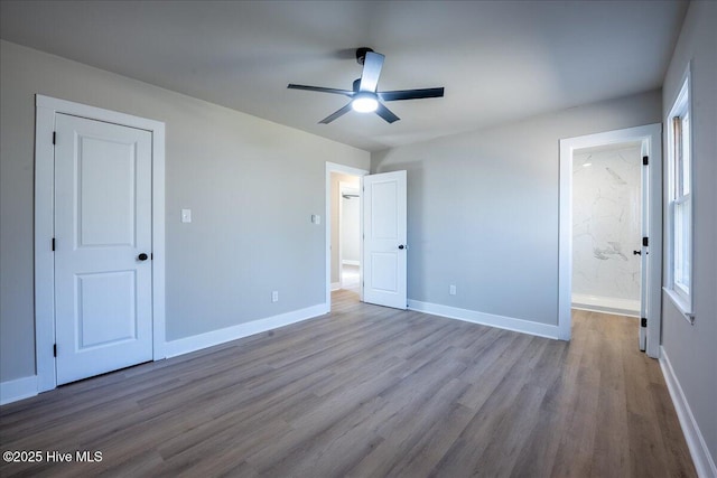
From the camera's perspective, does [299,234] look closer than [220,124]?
No

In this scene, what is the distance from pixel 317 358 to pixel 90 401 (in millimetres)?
1696

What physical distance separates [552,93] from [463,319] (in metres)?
2.80

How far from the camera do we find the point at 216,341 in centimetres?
330

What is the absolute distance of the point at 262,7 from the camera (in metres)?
1.85

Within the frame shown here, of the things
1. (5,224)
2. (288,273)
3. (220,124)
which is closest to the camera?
(5,224)

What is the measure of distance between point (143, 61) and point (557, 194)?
4.13m

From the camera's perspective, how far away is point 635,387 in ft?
7.81

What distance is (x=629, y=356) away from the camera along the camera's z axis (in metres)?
2.97

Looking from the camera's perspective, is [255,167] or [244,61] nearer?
[244,61]

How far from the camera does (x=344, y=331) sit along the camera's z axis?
3705 millimetres

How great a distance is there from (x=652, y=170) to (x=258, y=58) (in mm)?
3650

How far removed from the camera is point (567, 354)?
9.97 feet

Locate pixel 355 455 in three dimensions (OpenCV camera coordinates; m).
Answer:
(-0.02, 1.18, 1.69)

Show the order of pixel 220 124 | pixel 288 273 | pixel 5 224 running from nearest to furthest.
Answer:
pixel 5 224
pixel 220 124
pixel 288 273

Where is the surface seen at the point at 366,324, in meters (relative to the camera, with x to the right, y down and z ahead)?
(0.11, 1.10, 4.01)

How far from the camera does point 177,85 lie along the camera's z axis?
9.30 feet

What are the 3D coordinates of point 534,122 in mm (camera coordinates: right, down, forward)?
(2049, -1353, 3600)

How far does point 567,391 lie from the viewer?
7.68ft

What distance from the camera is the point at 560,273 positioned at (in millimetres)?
3436

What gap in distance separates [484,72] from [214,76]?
2.29 meters

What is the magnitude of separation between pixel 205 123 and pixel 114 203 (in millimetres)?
1158

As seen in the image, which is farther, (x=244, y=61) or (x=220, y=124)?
(x=220, y=124)
